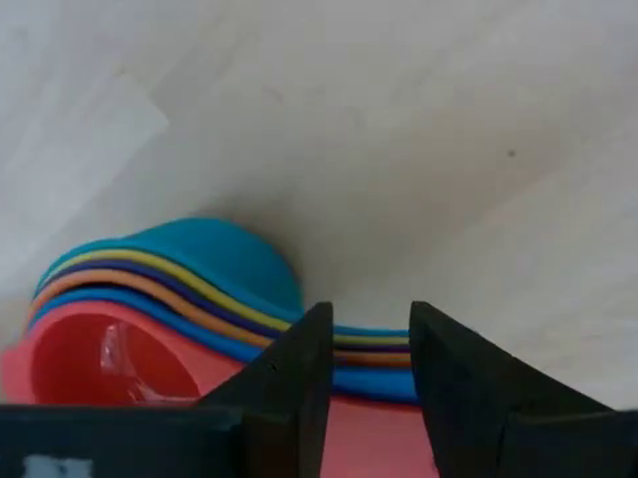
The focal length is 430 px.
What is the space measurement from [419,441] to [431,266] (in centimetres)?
6.9

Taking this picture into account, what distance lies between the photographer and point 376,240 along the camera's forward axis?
0.159m

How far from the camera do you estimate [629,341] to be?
149 mm

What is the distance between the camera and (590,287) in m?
0.146

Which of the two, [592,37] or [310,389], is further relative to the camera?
[592,37]

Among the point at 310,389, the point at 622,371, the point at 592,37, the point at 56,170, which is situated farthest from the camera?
the point at 56,170

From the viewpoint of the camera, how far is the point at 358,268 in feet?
0.539

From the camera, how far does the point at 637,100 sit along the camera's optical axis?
0.420ft

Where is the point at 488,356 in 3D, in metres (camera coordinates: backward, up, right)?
(-0.073, -0.020, 0.029)

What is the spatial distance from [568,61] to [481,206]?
51 millimetres

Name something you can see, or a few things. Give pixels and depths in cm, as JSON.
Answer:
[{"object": "stacked handles", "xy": [368, 352], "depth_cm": 10.6}]

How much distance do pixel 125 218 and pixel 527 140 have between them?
0.514ft

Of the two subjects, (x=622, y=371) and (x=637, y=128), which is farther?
(x=622, y=371)

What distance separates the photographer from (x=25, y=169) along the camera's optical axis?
18.6cm

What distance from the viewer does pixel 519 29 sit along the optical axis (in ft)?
0.428

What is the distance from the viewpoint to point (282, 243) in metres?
0.168

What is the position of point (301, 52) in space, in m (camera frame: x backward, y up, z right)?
(-0.147, 0.064, -0.006)

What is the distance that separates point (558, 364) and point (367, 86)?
123 mm
